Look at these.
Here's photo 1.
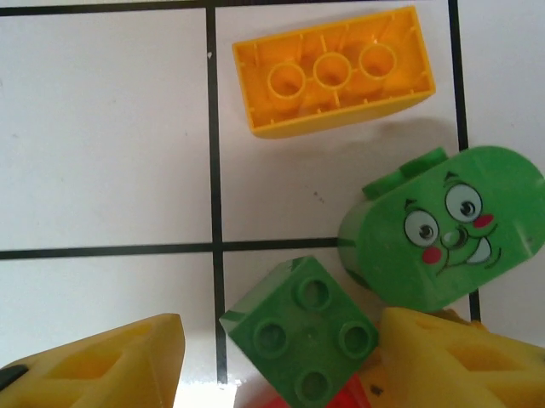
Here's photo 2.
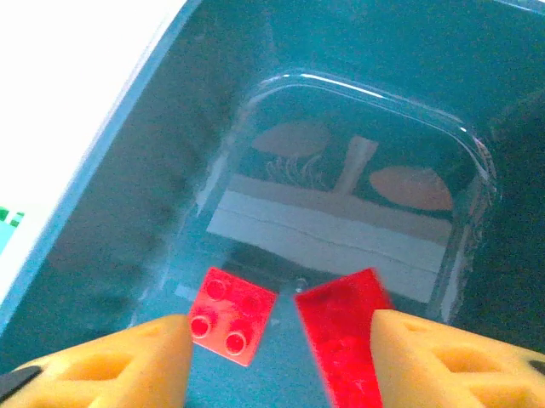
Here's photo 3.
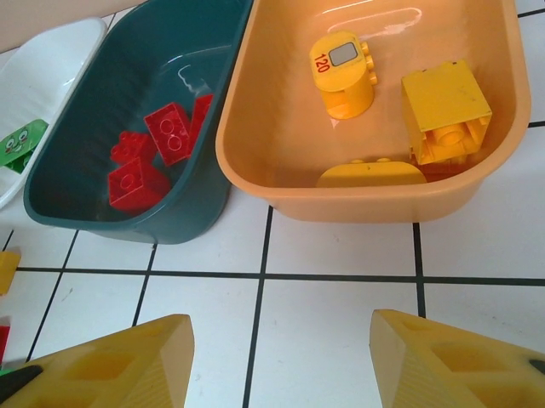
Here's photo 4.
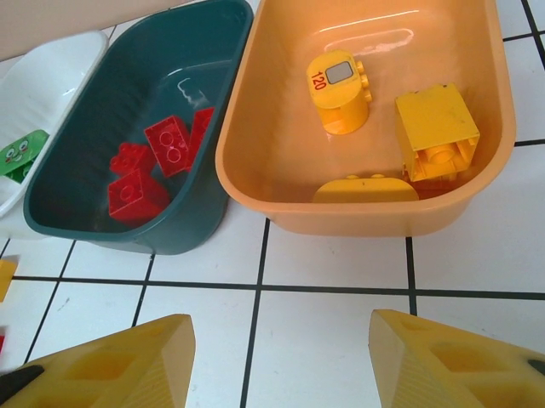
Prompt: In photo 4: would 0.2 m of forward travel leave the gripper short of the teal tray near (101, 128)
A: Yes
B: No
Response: A

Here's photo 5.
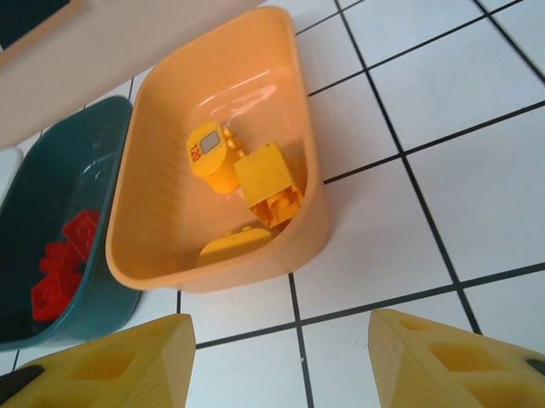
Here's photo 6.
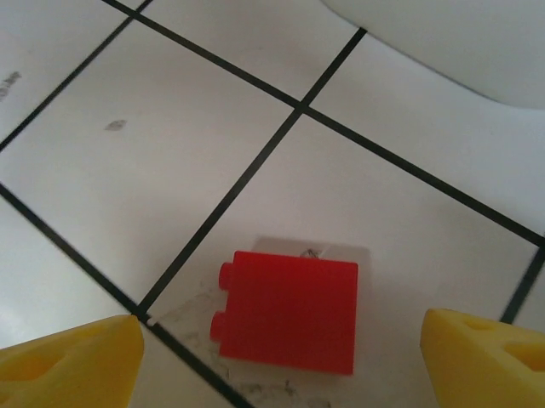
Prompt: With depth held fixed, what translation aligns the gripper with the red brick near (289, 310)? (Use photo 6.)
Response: Right by 0.003 m / up by 0.001 m

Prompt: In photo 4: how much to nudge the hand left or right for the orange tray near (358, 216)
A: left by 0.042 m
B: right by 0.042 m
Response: B

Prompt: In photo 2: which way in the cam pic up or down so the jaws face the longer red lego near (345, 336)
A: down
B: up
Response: A

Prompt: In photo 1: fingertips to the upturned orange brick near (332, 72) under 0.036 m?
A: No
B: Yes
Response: A

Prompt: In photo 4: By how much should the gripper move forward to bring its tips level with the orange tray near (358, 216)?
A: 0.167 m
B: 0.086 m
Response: B

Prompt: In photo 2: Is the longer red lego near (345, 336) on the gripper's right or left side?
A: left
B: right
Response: B

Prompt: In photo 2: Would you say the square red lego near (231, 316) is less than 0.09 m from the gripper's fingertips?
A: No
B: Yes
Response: B

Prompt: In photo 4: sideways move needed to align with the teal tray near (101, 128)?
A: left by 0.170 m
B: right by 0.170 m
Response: A

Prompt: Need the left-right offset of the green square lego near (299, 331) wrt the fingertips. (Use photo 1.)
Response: Right by 0.005 m

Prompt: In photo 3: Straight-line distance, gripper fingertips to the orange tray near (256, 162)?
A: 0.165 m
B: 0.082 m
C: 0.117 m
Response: A

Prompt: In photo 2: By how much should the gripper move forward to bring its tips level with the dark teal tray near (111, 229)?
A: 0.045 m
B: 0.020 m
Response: A

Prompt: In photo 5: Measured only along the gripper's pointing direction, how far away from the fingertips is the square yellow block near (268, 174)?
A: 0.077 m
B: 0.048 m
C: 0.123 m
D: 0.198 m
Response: C

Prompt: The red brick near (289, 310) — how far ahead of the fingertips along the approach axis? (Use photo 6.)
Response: 0.007 m

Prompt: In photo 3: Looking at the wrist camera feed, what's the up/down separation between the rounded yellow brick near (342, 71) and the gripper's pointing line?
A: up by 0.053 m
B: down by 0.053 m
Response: A

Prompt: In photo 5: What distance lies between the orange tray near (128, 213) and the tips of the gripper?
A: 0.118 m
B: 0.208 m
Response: B

